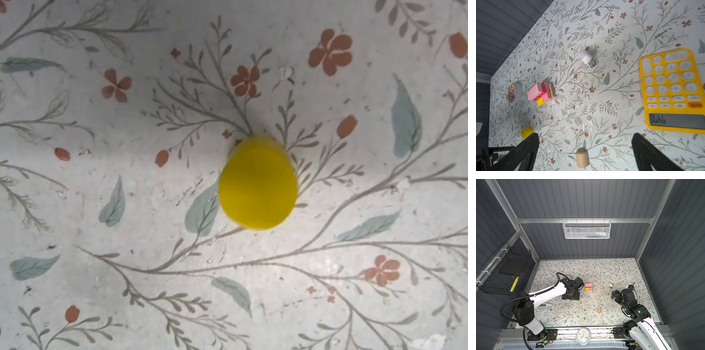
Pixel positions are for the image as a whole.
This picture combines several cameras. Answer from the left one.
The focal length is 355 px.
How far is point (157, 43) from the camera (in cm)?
15.2
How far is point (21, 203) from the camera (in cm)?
18.2
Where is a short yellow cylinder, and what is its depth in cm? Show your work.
Location: (257, 183)
Edges: (224, 167), (296, 201)
Apparent size = sqrt((296 - 224)**2 + (201 - 167)**2) = 80 px
True size ~ 2.9 cm
Distance from the camera = focal length * true size / apparent size = 355 * 2.9 / 80 = 12.9 cm
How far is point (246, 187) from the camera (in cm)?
13.3
